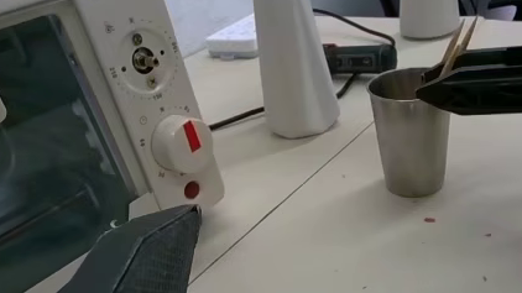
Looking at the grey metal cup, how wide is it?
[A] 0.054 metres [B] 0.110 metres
A
